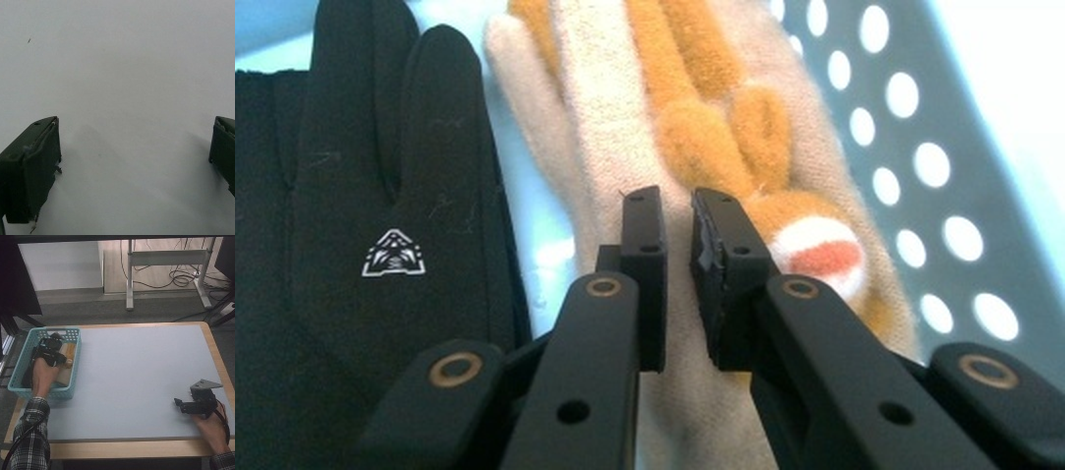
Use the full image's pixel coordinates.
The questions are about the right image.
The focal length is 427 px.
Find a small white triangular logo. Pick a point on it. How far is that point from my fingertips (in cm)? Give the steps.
Where the fingertips would meet: at (688, 242), depth ≈ 11.2 cm
Small white triangular logo: at (392, 257), depth ≈ 11.5 cm
Forward = object depth - fingertip depth = 11.5 - 11.2 = 0.3 cm
Right of the fingertips ≈ -8.0 cm
Down from the fingertips ≈ 0.4 cm
Straight-line distance = √(forward² + right² + down²) = √(0.3² + (-8.0)² + 0.4²) = 8.0 cm
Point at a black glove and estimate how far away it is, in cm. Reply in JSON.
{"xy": [355, 243], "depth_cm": 11.3}
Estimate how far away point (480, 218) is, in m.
0.126
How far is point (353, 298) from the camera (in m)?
0.110
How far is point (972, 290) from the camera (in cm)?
8.1
